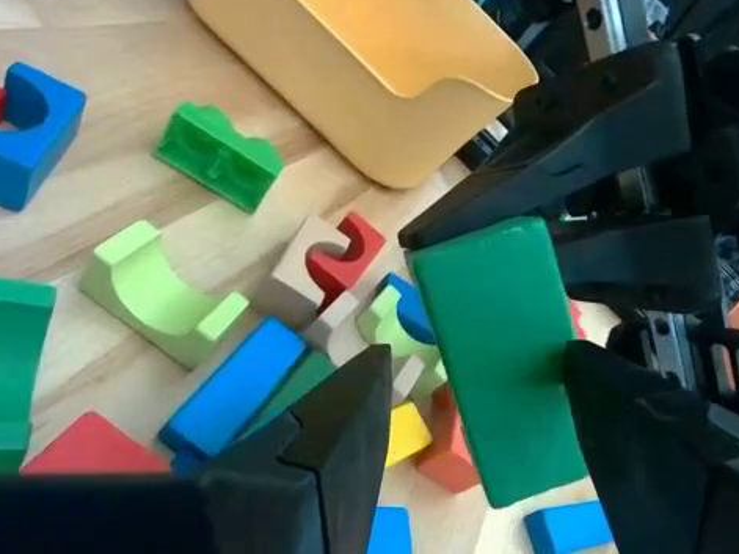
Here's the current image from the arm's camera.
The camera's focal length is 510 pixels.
Please report the distance between the lens and the red block at (x=91, y=449). (in inches) Roughly is fine.
5 inches
Need depth of the green block at (x=488, y=273) from the camera. (in inches) Roughly is fine.
4 inches
Move the end effector until it points at the yellow block at (x=408, y=429) — how far in each direction, sideways and vertical in inches? Roughly is fine.
left 1 inch / down 4 inches
In the left-right direction, how far is the red block at (x=91, y=449) from the fingers in inches? Roughly is fine.
left 4 inches
Still short of the yellow block at (x=408, y=429) after the jaws advance 4 inches straight ahead? True or false?
true
